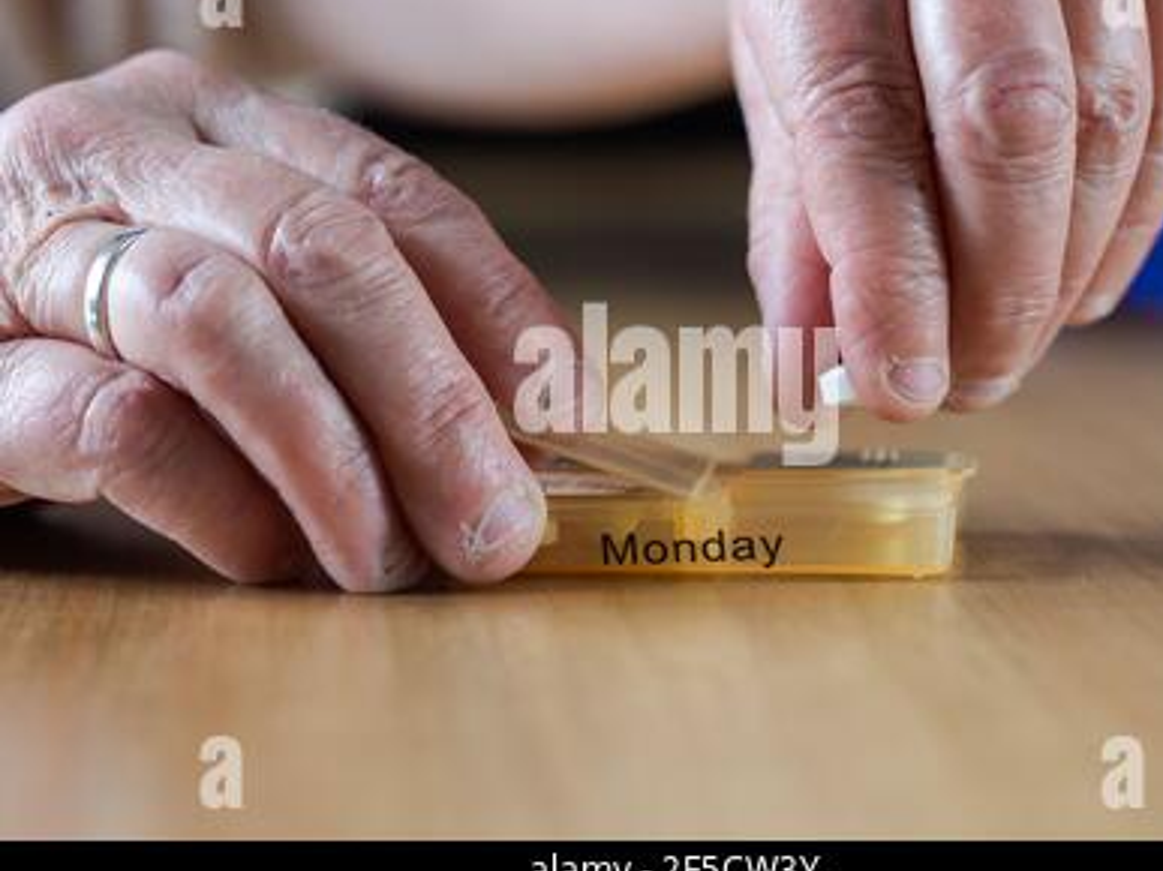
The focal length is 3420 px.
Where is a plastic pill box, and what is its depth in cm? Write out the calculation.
Pixel: (752, 515)
Edge pixels: (551, 518), (960, 512)
Span in pixels = sqrt((960 - 551)^2 + (518 - 512)^2) = 409 px
Physical span ≈ 6.1 cm
Depth = focal length * physical span / span in pixels = 3420 * 6.1 / 409 = 51.0 cm
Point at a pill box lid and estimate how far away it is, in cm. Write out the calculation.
Pixel: (629, 458)
Edge pixels: (509, 430), (713, 479)
Span in pixels = sqrt((713 - 509)^2 + (479 - 430)^2) = 210 px
Physical span ≈ 3.2 cm
Depth = focal length * physical span / span in pixels = 3420 * 3.2 / 210 = 52.1 cm
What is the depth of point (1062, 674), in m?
0.457
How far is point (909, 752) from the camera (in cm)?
42.4
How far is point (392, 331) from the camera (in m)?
0.495
